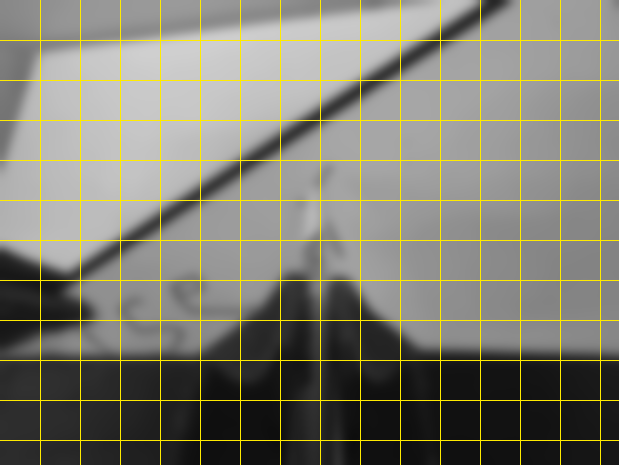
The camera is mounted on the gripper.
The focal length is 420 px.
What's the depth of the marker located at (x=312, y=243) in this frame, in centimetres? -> 14.9
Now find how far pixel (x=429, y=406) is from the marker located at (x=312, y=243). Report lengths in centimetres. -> 11.9
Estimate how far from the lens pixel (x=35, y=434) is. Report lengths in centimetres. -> 3.0
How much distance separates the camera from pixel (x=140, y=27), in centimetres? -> 62.7
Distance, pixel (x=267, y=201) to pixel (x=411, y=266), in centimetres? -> 9.2
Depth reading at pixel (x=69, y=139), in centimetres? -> 64.8
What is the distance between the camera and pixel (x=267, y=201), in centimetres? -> 21.7
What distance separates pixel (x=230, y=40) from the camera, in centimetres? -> 57.2
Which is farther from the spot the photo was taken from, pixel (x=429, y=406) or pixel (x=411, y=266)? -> pixel (x=411, y=266)
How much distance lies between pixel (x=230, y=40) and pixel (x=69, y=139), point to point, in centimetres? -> 29.5
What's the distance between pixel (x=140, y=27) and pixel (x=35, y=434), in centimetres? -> 71.5
